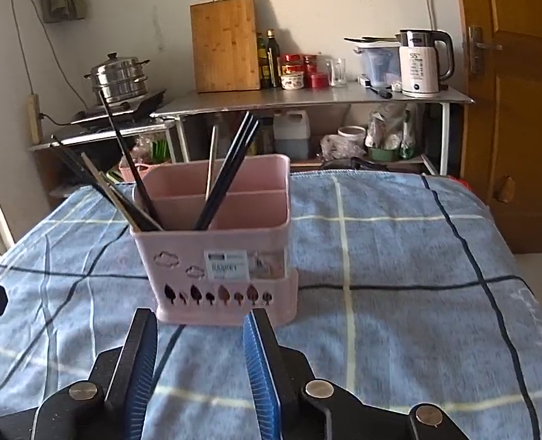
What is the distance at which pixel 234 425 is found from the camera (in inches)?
10.00

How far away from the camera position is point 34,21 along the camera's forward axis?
131.3cm

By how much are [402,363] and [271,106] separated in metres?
1.09

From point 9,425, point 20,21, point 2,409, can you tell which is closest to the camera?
point 9,425

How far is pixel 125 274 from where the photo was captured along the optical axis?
440 millimetres

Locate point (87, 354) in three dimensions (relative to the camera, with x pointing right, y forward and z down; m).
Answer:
(-0.180, 0.320, 0.137)

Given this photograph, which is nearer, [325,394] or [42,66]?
[325,394]

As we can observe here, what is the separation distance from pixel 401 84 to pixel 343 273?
3.601 feet

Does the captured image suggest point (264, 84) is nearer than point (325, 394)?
No

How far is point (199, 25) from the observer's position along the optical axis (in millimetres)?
1521

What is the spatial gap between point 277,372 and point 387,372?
0.781ft

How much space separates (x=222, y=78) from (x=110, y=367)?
1667 mm

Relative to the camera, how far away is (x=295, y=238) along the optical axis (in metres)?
0.49

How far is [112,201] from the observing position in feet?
1.05

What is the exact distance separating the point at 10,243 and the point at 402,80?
175.4cm

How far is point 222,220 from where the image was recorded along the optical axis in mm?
352

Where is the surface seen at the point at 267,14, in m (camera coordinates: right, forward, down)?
(0.021, 1.499, -0.935)

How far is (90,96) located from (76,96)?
0.10 metres

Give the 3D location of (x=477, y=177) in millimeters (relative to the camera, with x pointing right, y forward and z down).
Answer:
(883, 1373, -176)

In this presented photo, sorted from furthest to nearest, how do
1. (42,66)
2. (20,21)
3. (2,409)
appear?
(42,66)
(20,21)
(2,409)

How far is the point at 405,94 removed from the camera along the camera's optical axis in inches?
47.57

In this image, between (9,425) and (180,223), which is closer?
(9,425)

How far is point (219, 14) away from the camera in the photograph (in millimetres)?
1481
